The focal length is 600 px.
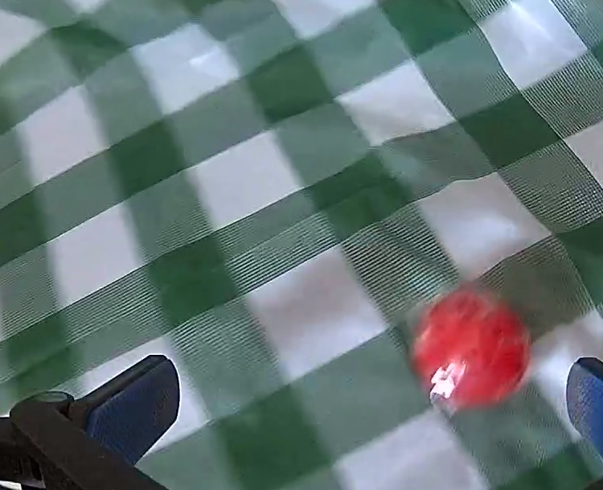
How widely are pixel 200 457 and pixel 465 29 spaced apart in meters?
0.172

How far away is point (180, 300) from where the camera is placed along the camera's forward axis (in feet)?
0.613

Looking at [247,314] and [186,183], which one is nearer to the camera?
[247,314]

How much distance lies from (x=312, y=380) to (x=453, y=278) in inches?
2.00

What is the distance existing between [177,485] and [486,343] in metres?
0.095

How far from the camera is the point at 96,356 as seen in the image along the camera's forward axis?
18.3cm

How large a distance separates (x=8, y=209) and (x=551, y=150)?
20.4 cm

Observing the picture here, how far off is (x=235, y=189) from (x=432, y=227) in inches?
2.68

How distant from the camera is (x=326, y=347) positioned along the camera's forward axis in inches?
6.74

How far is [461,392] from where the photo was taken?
5.60 inches

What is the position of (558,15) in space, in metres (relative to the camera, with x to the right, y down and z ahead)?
(0.092, -0.083, 0.191)

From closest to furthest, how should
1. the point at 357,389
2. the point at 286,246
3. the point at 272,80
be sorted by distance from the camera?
1. the point at 357,389
2. the point at 286,246
3. the point at 272,80

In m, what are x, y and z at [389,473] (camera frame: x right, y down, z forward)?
(0.022, 0.062, 0.151)

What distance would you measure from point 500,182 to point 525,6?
0.230ft

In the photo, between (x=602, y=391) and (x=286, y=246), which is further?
(x=286, y=246)

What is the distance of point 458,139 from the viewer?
196 mm

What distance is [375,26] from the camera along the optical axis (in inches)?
8.14

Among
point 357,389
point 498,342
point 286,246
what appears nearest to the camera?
point 498,342

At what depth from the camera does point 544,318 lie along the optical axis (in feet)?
0.528

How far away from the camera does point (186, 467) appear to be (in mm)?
162

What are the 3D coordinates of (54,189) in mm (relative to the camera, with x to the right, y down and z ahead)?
(-97, -20, 219)

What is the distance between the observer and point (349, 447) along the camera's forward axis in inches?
6.17
